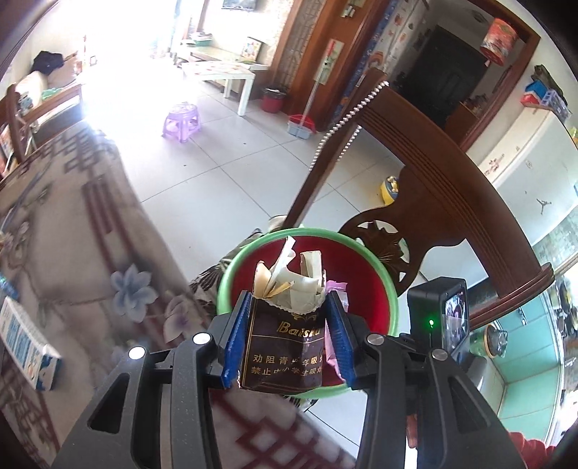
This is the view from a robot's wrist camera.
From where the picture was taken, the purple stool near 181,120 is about 128.5 cm away.
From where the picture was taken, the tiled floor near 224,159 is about 139.0 cm away.
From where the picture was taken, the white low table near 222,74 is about 131.5 cm away.
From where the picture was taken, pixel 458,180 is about 22.6 cm away.
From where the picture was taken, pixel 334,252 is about 35.4 cm away.
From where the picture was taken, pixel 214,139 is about 149.0 cm away.
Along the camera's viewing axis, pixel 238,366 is 7.8 cm out.
